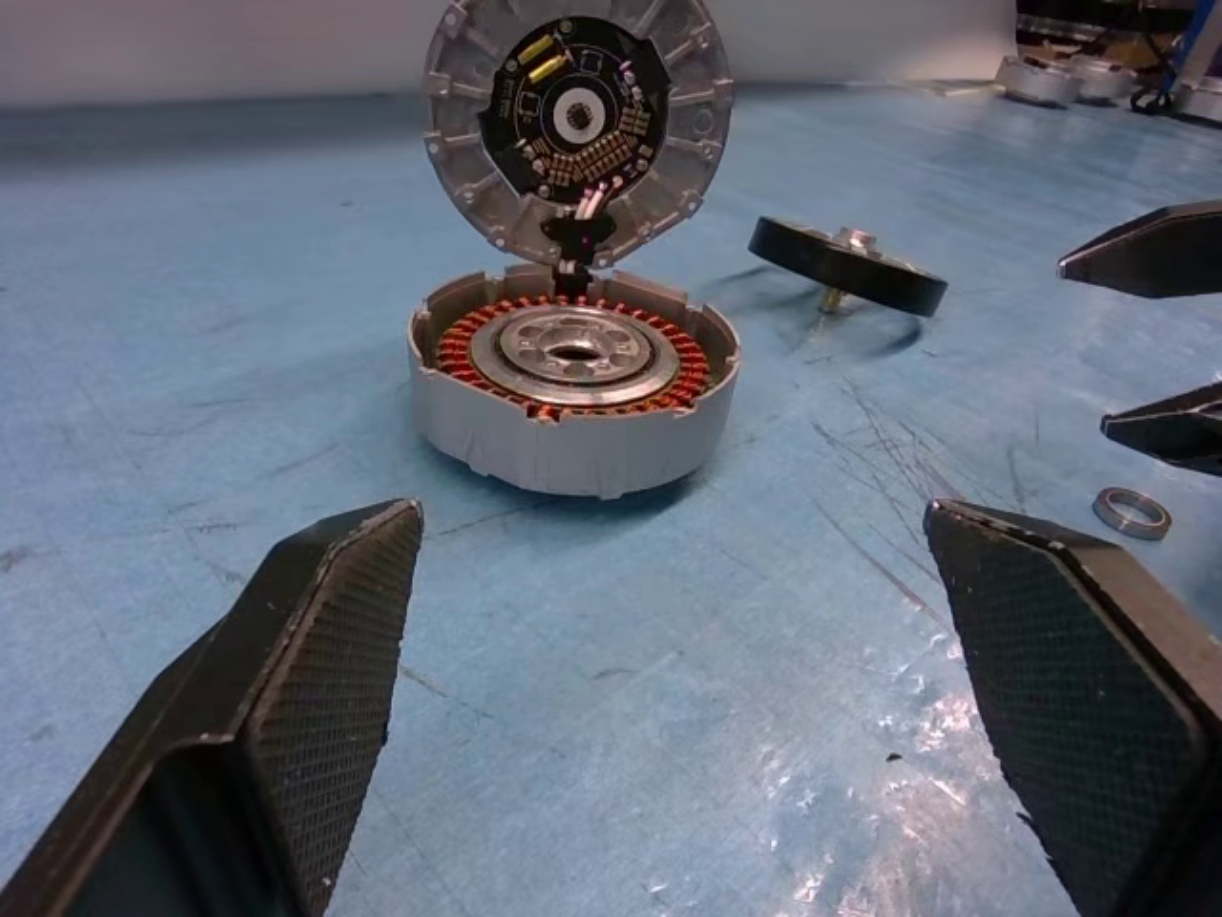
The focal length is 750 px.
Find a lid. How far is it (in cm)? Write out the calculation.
Position in the image: (569, 104)
Endpoints: (426, 133), (726, 133)
Size in the image = 726 - 426 = 300 px
Actual size: about 8.9 cm
Depth = focal length * actual size / size in the image = 750 * 8.9 / 300 = 22.2 cm
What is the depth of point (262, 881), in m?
0.06
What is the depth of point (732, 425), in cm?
24.6
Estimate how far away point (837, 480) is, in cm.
22.7
